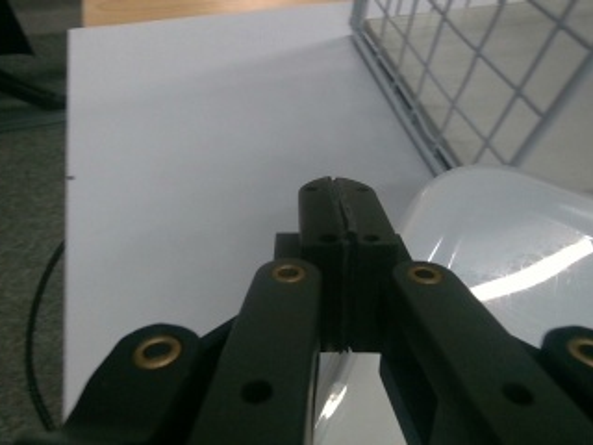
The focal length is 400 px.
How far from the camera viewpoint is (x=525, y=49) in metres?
0.236

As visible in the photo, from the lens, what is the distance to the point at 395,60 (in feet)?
0.740

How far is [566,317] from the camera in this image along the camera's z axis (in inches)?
6.25

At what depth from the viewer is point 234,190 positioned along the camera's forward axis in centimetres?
18.6

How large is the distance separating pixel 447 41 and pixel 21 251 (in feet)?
2.916

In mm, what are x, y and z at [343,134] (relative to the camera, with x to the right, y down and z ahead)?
(25, -46, 209)

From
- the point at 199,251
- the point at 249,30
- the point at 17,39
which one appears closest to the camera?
the point at 199,251

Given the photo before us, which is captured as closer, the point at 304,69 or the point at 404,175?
the point at 404,175

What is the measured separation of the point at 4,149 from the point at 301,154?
104.5cm

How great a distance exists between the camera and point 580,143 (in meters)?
0.195

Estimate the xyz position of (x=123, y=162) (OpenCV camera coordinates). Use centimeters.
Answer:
(-8.2, -2.9, 19.2)

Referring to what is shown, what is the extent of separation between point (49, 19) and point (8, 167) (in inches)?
19.87

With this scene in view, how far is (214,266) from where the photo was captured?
16.4cm

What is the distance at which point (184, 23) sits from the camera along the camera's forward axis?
25.5 centimetres

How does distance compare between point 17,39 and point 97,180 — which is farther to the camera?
point 17,39

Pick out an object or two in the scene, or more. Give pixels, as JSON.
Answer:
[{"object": "glossy container", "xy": [545, 269]}, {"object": "white wire basket", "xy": [453, 84]}]

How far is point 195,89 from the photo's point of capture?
22.2 centimetres

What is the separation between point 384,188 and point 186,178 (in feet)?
0.306
